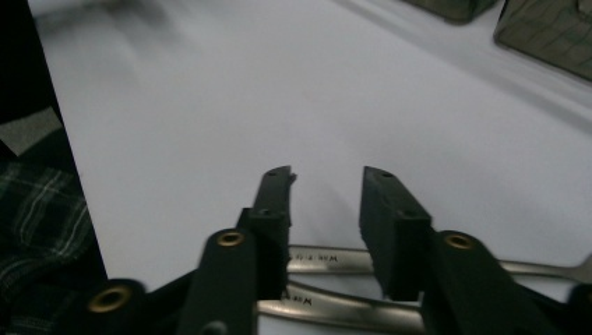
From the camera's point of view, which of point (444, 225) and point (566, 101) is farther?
point (566, 101)

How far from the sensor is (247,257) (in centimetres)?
6.3

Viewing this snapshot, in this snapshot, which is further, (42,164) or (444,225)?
(42,164)

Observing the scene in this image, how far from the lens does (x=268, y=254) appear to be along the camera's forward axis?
0.240ft

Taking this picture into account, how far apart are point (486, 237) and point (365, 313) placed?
61 millimetres

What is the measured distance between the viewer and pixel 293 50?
22.4 cm

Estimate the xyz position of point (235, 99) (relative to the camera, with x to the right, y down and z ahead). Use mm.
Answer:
(-41, -46, 207)

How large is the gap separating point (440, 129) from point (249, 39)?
0.538ft

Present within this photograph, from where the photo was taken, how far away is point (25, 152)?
30.5 centimetres

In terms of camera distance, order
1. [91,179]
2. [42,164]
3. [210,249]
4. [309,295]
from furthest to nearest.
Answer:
[42,164]
[91,179]
[309,295]
[210,249]

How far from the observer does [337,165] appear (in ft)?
0.531

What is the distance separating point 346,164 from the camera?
161mm

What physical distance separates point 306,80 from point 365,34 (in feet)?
0.192

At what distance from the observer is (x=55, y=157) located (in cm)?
29.2

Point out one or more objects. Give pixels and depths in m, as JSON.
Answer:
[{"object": "fork handles", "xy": [328, 260], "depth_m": 0.133}]

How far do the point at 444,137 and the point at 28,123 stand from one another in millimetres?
1509

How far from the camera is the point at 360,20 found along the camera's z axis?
229mm

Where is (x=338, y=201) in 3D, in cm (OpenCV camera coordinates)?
(2.1, 1.7, 15.0)
